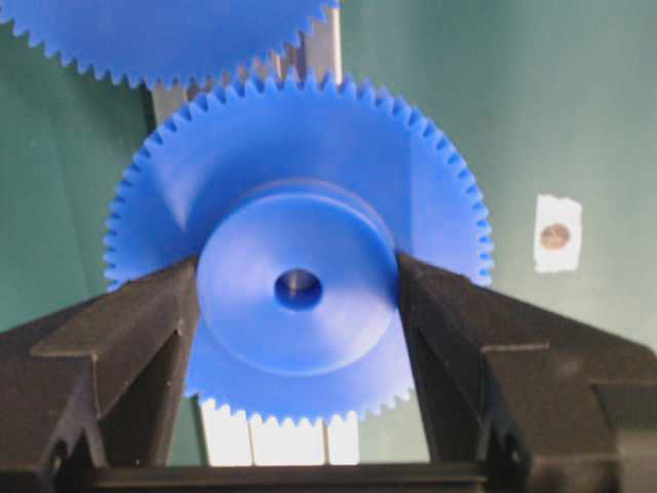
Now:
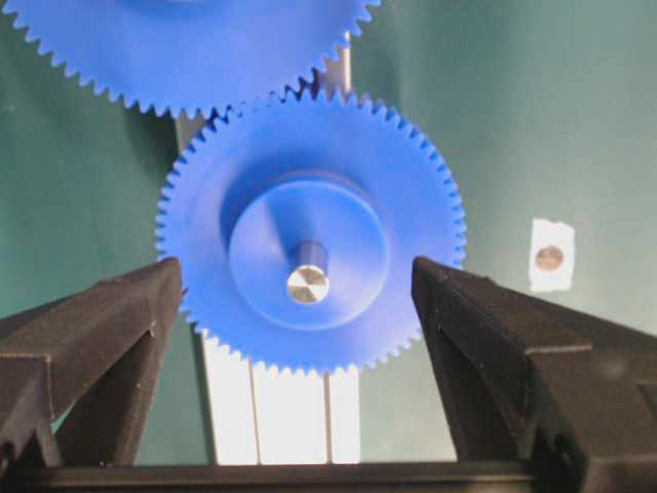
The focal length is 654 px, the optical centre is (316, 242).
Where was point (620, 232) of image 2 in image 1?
[630, 208]
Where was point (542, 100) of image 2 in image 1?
[548, 67]
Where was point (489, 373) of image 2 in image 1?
on the gripper
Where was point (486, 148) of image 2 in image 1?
[487, 120]
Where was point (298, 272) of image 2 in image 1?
moved
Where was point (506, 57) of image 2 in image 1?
[509, 20]
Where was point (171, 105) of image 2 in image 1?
[146, 76]
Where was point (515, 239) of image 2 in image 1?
[519, 217]
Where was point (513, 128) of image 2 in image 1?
[517, 98]
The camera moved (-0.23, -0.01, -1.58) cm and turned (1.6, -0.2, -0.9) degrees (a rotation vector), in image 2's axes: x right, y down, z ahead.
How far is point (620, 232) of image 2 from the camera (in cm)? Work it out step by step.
In image 1: (630, 208)
Lens distortion: small
Without the rotation = (630, 208) rotated by (-1.6, 0.2, 0.9) degrees = (633, 231)
Disparity in x = 633 - 620 = 13 px
Pixels from centre = 633 - 316 = 317 px
Depth = (focal length * move right - pixels from centre * move ahead) / disparity = (654 * (-0.23) - 317 * (-1.58)) / 13 = (-150.42 - (-500.86)) / 13 = 350.44 / 13 = 27.0 cm
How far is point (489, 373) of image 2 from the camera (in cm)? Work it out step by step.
In image 1: it moves with the camera, so can't triangulate
Depth: about 10.8 cm
